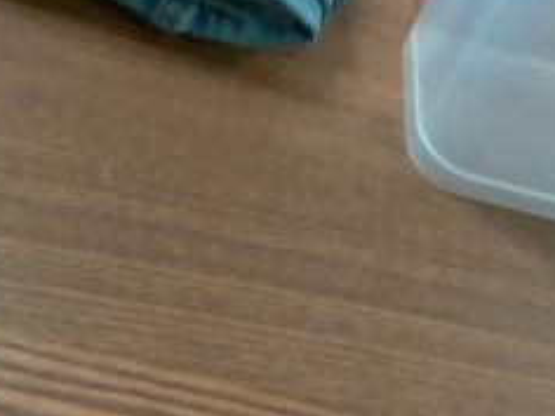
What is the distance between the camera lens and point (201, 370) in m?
0.20

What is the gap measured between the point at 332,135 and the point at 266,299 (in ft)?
0.24

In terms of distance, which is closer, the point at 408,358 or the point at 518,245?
the point at 408,358

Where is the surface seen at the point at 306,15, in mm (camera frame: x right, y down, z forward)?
(8, -61, 253)

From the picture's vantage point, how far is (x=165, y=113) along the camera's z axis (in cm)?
25.3

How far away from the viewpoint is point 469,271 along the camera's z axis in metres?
0.25

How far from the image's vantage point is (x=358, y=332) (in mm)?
227

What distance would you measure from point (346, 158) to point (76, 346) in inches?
4.57

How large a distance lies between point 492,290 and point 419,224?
0.03 meters

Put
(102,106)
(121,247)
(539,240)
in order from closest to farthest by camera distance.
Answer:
(121,247) → (102,106) → (539,240)

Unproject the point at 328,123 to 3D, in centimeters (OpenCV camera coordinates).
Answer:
(1.7, -2.9, 27.3)

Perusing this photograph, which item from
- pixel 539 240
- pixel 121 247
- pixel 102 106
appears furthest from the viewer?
pixel 539 240

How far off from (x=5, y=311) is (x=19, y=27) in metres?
0.11

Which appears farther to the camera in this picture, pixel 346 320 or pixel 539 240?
pixel 539 240

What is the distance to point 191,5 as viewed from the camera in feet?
0.85

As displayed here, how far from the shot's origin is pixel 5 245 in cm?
20.7

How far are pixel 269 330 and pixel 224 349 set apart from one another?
15 mm

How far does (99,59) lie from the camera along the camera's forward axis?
10.14 inches

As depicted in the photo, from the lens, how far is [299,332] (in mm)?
220

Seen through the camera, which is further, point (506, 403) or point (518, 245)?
point (518, 245)

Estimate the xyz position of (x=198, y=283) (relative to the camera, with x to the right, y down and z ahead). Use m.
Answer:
(-0.023, 0.022, 0.219)

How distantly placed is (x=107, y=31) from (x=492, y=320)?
6.31 inches

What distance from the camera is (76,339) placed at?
0.20m
